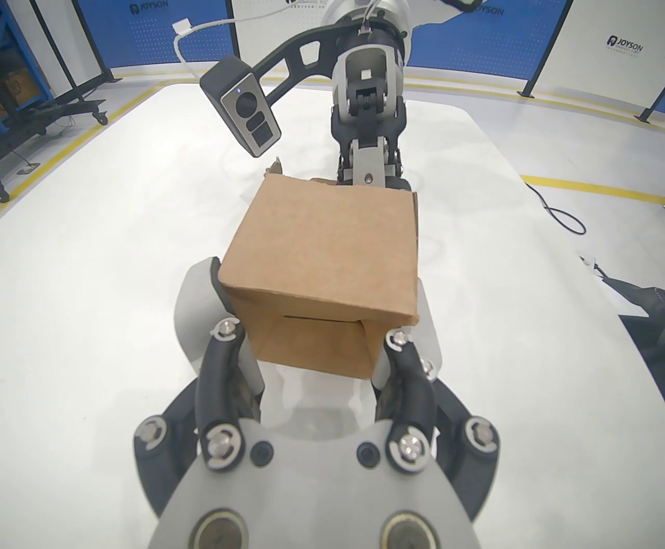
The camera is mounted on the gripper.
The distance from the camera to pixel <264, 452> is 0.061 meters.
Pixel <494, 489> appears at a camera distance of 0.119 meters.
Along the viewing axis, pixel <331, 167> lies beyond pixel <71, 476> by 0.191 meters.
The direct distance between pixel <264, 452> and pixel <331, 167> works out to 0.304 meters.
